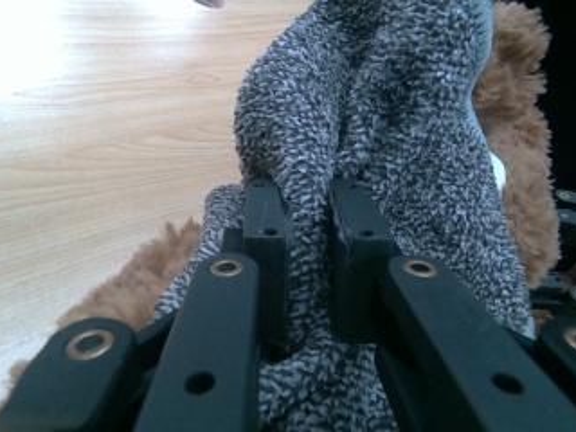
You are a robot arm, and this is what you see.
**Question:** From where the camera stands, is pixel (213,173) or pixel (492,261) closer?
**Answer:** Pixel (492,261).

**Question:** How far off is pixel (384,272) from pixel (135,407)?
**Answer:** About 5.4 centimetres.

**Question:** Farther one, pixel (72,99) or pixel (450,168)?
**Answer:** Pixel (72,99).

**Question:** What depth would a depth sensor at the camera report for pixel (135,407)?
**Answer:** About 6.0 centimetres.

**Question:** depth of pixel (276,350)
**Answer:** About 9.5 centimetres.

